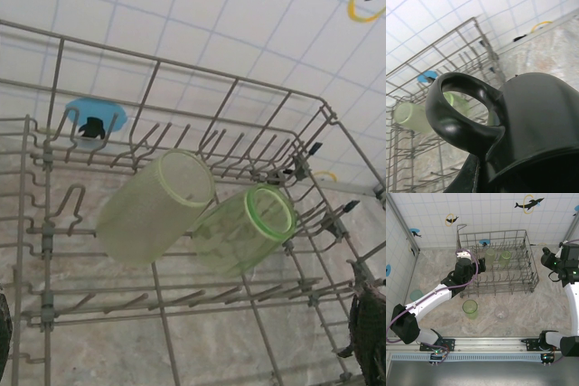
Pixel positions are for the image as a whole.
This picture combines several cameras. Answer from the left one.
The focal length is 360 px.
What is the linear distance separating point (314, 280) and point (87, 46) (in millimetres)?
409

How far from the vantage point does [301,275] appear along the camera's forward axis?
1.491ft

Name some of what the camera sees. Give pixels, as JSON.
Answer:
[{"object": "dish rack", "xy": [160, 71]}]

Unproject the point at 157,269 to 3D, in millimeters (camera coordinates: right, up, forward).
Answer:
(-42, -89, 416)

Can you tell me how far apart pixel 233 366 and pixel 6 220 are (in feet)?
0.955

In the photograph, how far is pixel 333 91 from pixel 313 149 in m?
0.125

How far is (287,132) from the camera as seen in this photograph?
570 millimetres

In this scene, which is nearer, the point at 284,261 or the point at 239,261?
the point at 239,261

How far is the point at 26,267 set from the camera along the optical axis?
0.351 meters

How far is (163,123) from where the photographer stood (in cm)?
54.5

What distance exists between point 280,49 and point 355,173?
371mm

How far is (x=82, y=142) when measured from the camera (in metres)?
0.524

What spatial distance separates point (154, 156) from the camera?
1.804ft

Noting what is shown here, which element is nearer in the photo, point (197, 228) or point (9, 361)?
point (9, 361)

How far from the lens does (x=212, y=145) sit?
1.908ft

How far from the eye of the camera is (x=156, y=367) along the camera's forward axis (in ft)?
1.132

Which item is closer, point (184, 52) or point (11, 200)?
point (11, 200)

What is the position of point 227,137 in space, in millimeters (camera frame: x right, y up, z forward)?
(56, 90, 582)
